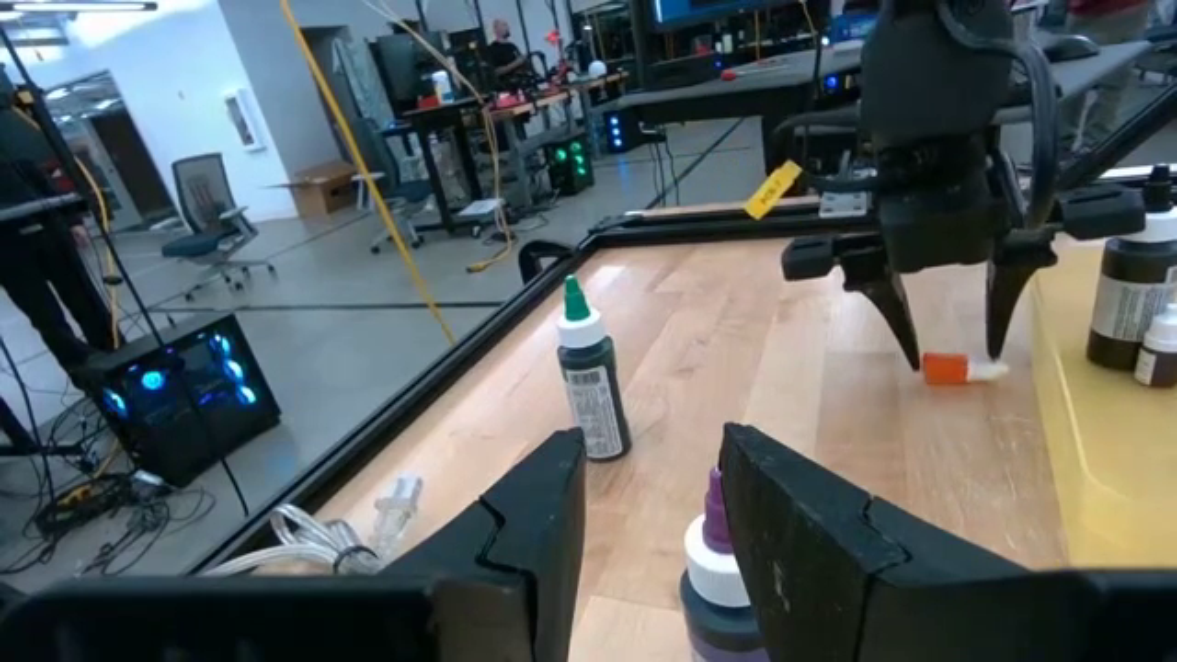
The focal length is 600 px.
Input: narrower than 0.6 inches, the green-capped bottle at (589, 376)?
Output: No.
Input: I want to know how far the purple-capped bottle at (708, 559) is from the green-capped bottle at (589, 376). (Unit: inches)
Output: 6.4 inches.
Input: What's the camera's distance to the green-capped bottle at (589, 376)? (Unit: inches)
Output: 14.1 inches.
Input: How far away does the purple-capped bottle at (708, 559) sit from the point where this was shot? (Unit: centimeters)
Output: 21.2 centimeters.
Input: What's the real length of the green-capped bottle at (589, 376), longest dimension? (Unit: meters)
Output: 0.123 meters.
